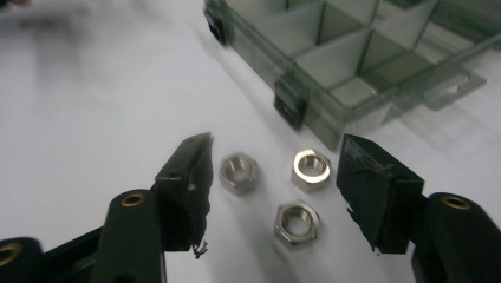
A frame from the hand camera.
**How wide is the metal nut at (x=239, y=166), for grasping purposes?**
Approx. 0.021m.

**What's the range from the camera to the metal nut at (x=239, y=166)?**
Approx. 0.152m.

